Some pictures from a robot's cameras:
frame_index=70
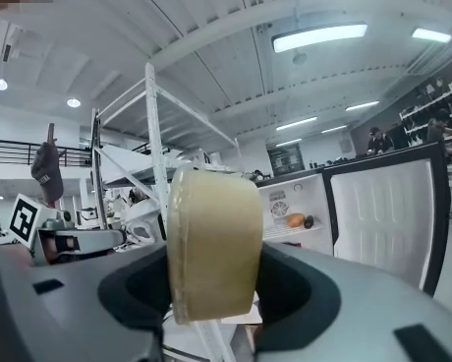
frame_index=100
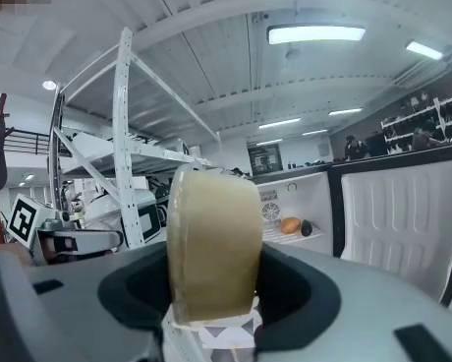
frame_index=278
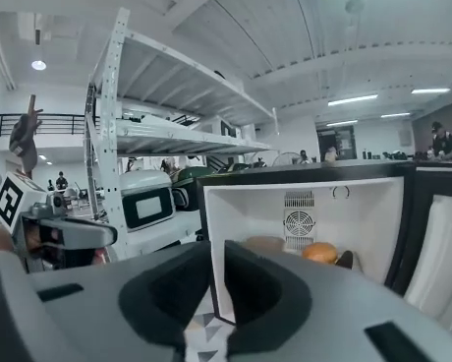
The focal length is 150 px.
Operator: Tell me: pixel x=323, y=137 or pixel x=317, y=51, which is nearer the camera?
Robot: pixel x=317, y=51
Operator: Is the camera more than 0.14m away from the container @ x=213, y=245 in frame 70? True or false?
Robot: False
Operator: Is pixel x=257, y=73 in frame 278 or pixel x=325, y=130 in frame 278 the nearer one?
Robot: pixel x=257, y=73 in frame 278
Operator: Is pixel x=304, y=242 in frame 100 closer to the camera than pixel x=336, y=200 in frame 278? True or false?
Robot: False
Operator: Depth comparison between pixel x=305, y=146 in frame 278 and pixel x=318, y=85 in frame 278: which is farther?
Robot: pixel x=305, y=146 in frame 278
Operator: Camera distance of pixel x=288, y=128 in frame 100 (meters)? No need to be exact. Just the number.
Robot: 4.6
